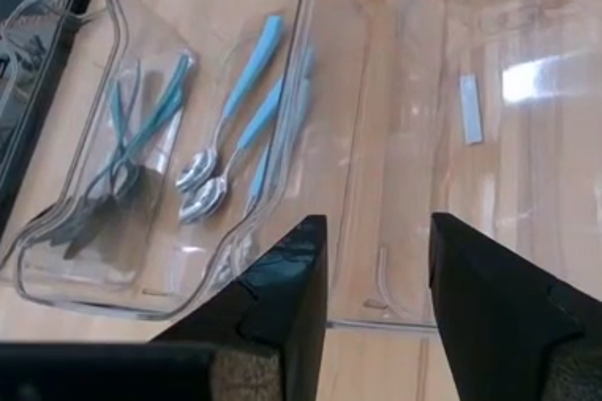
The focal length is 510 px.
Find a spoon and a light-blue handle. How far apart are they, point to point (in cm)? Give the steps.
Spoon: pixel (198, 171), depth ≈ 39.7 cm
Light-blue handle: pixel (267, 40), depth ≈ 41.0 cm
Difference in the image plane ≈ 11.7 cm
Depth difference = 41.0 − 39.7 = 1.3 cm
Distance = √(difference in the image plane² + depth difference²) = √(11.7² + 1.3²) = 11.8 cm
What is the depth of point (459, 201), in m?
0.283
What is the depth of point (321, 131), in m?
0.357
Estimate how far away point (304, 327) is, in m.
0.074
